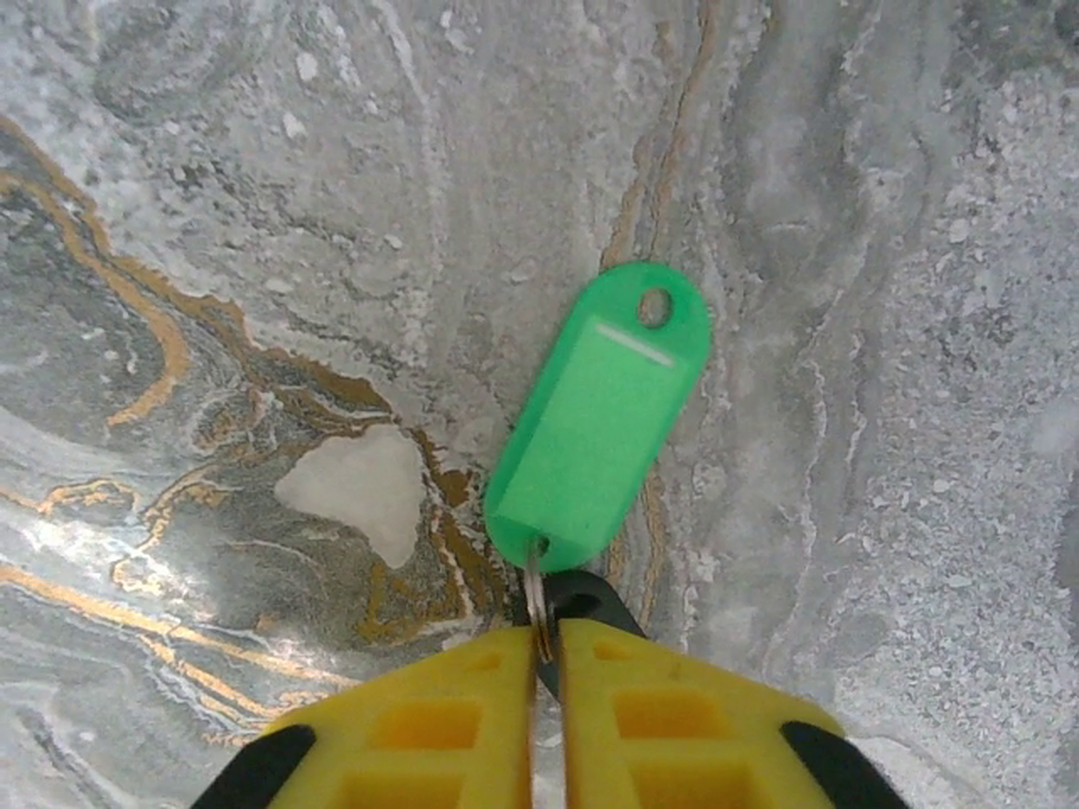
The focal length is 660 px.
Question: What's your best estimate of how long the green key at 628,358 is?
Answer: Looks like 4.9 cm.

